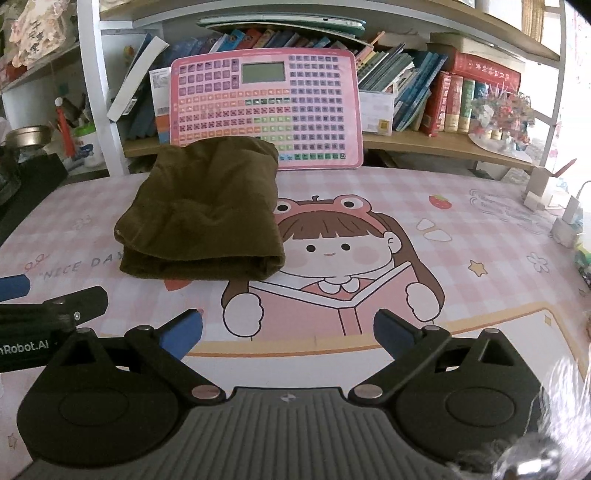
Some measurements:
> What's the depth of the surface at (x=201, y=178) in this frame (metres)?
0.298
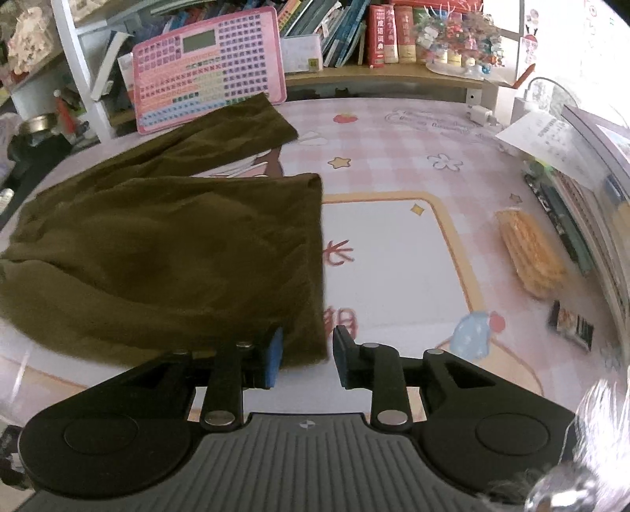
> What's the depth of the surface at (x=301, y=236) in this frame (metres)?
0.228
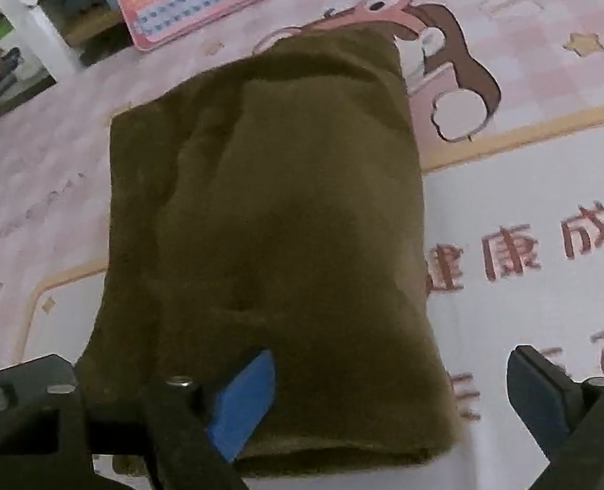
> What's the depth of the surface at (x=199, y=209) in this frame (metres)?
0.240
